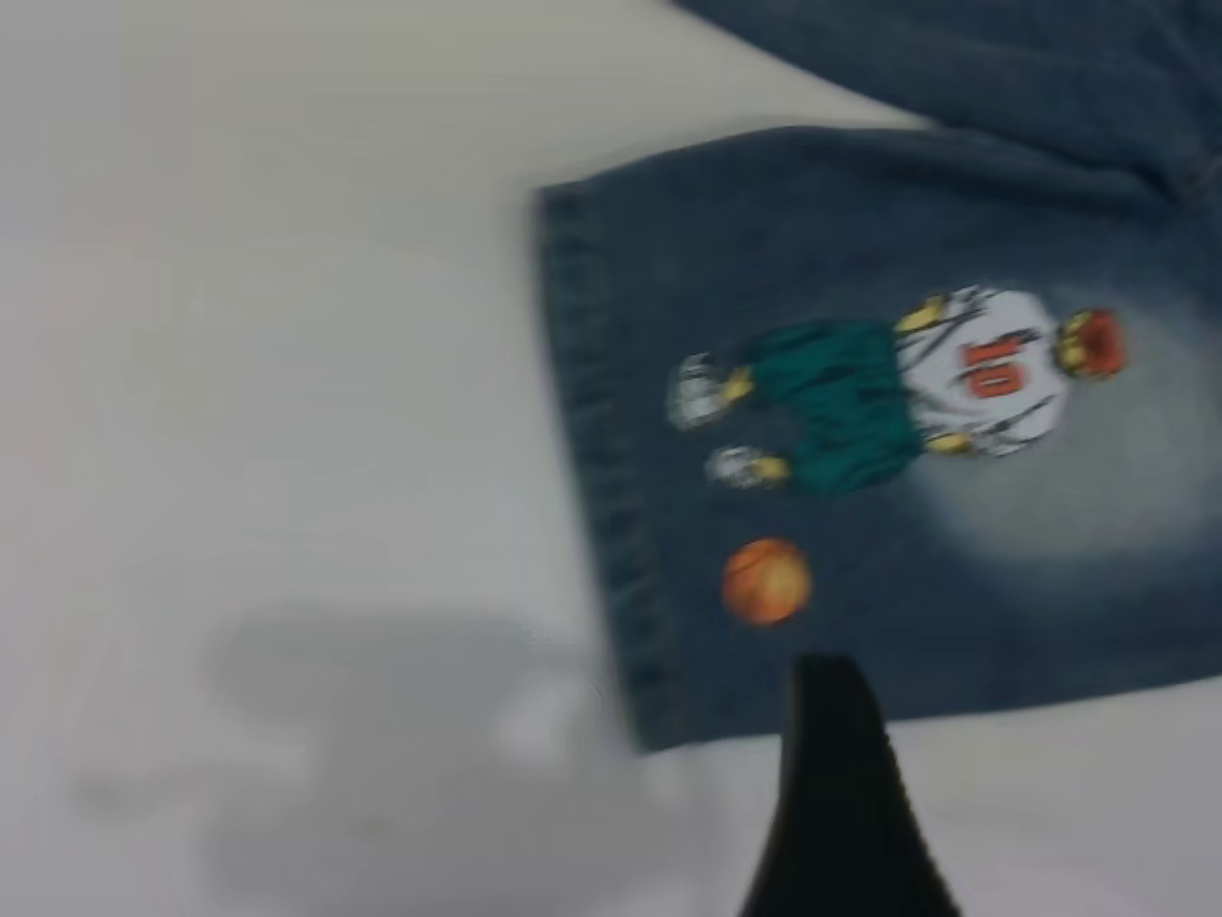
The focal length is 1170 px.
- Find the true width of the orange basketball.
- To fit around the orange basketball, the fingers should spread 28 mm.
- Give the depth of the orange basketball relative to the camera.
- The distance between the lens and the orange basketball is 366 mm.
